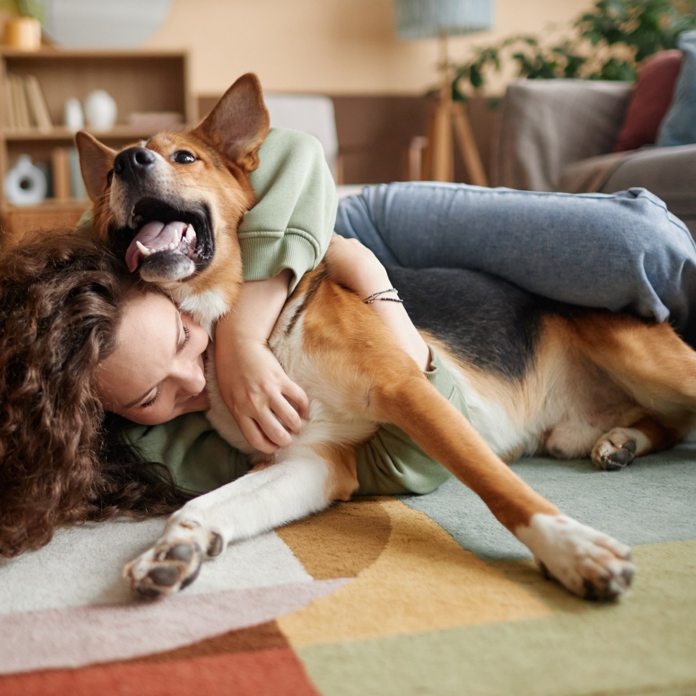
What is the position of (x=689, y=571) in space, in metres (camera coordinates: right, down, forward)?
(0.53, 0.35, 1.11)

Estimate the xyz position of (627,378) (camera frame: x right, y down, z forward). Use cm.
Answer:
(74, 8, 189)

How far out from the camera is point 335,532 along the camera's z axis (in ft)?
4.57

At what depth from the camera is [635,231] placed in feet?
5.90

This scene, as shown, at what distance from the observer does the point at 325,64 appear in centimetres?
585

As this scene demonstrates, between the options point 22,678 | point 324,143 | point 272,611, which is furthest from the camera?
point 324,143

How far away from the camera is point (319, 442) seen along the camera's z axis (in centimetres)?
154

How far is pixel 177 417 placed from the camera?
1.62 m

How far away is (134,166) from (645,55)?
3978 millimetres

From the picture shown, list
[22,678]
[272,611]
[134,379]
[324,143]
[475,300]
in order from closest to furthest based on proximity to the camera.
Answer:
1. [22,678]
2. [272,611]
3. [134,379]
4. [475,300]
5. [324,143]

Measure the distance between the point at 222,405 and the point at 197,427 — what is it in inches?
3.2

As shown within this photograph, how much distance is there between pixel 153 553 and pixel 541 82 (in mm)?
3552

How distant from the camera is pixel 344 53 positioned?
5852mm

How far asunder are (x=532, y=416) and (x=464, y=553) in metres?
0.78

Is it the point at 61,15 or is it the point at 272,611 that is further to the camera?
the point at 61,15

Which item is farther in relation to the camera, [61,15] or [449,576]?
[61,15]

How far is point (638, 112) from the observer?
11.8 feet

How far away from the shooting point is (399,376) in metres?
1.40

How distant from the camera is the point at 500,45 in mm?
4992

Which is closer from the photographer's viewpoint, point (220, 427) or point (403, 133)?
point (220, 427)

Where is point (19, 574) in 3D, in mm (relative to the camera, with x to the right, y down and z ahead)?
(-565, 390, 1228)

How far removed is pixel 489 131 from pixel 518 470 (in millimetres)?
4773

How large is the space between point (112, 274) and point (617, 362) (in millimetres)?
1275
